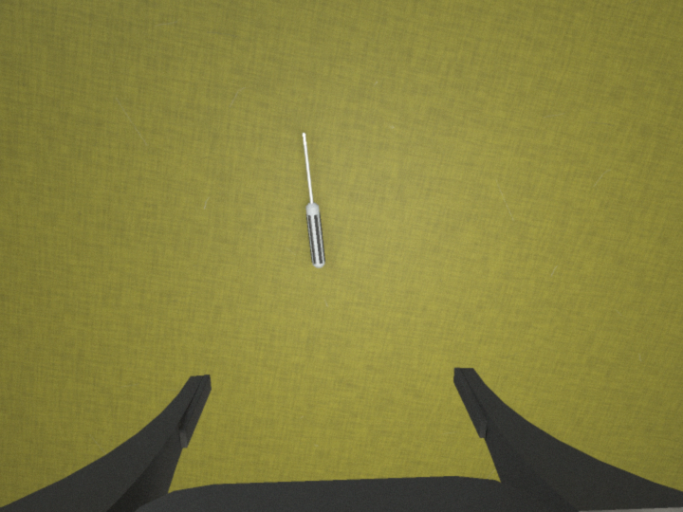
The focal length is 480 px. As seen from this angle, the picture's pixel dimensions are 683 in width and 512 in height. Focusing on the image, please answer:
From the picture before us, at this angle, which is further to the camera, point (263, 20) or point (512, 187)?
point (512, 187)

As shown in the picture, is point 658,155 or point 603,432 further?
point 603,432

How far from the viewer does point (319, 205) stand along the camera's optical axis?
44.3 cm

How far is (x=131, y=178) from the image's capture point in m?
0.43

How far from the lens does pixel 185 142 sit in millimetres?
419

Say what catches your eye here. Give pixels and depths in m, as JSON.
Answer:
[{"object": "screwdriver", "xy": [313, 220], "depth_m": 0.434}]

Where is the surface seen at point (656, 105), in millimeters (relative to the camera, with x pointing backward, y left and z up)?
(-434, -285, 136)

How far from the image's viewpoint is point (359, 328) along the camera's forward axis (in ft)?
1.58

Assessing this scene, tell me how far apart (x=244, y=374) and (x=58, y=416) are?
0.20 metres

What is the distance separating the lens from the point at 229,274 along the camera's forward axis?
1.500ft

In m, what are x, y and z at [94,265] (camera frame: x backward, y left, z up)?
(-0.447, 0.230, -0.008)

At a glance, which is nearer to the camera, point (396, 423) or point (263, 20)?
point (263, 20)

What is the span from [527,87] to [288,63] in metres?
0.21

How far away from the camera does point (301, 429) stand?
0.51 m

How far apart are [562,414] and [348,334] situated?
0.26m

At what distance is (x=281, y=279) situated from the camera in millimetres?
462

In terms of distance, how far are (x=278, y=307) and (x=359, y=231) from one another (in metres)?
0.11

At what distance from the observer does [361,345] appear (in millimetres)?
488
